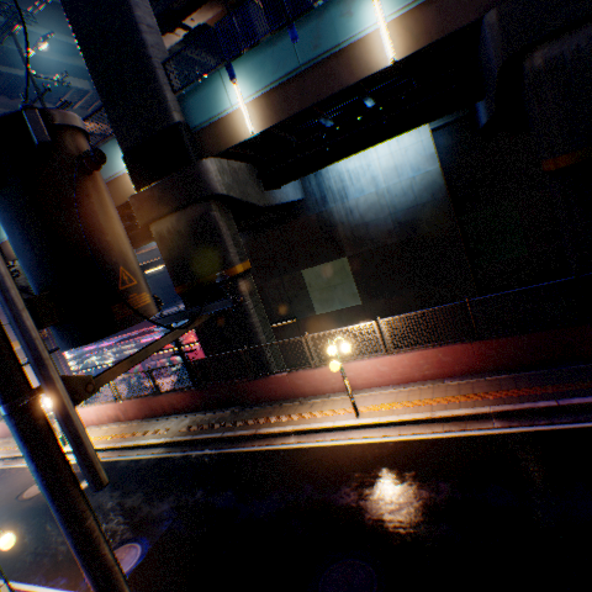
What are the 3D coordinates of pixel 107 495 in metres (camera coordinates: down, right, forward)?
(6.47, -6.13, 12.33)

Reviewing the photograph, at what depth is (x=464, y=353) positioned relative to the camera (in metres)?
11.8

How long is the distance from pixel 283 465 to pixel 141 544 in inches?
159

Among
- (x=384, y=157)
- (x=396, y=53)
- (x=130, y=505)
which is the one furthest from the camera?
(x=384, y=157)

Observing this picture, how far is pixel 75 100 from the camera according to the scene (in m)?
37.9

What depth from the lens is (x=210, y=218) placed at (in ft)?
49.6

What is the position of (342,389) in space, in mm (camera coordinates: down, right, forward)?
(3142, 1520, 13442)

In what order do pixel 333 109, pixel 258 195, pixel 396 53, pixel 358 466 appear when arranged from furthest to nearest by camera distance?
pixel 258 195, pixel 333 109, pixel 396 53, pixel 358 466

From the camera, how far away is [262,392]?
1463 cm

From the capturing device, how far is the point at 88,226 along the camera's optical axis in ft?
8.85

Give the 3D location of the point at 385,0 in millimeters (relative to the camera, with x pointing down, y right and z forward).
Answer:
(-8646, 2575, 11872)

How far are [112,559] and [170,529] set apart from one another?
334 inches

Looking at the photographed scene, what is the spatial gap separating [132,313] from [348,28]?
1298 cm

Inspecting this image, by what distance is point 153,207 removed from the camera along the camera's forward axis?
15.7 m

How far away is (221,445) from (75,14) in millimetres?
16884

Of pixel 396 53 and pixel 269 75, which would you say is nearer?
pixel 396 53

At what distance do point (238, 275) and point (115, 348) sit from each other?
24.2 meters

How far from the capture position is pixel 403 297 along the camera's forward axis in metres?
23.2

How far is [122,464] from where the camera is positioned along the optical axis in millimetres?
14148

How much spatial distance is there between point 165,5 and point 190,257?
23422 millimetres

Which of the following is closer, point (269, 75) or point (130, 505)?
point (130, 505)

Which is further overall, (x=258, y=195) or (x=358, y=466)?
(x=258, y=195)

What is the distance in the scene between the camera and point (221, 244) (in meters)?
15.3
